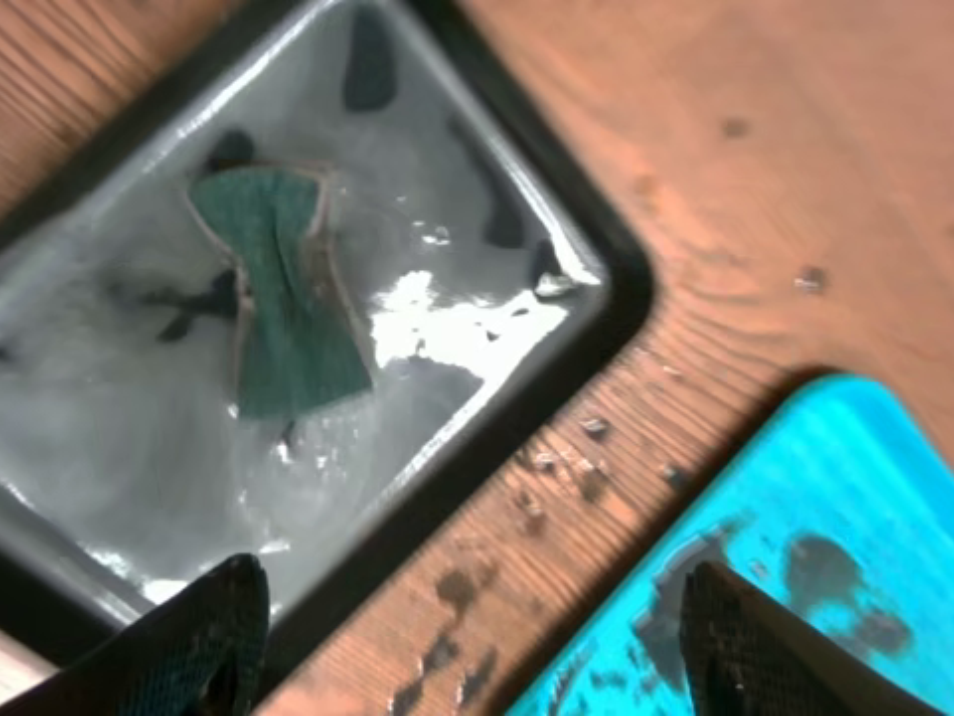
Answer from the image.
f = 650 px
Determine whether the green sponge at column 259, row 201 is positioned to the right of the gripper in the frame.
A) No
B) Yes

A

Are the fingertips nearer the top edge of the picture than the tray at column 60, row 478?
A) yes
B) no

B

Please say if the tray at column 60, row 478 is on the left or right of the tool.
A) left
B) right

A

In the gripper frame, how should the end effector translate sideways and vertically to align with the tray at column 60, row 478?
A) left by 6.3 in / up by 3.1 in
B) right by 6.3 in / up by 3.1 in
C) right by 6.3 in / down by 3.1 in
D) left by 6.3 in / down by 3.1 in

D

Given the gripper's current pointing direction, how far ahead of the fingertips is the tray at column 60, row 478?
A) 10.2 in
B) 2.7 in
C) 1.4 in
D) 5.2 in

D

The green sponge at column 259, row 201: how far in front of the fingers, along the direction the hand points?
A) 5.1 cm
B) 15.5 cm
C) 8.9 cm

B

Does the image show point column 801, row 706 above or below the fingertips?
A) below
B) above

A

